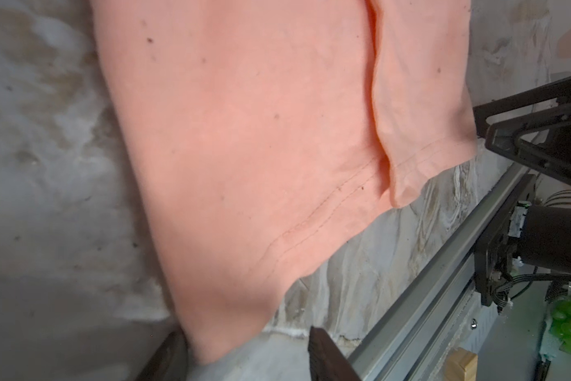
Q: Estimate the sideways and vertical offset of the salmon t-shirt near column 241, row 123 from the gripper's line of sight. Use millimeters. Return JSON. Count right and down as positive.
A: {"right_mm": 0, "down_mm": -64}
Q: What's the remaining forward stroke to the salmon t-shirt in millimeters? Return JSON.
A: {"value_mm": 34}
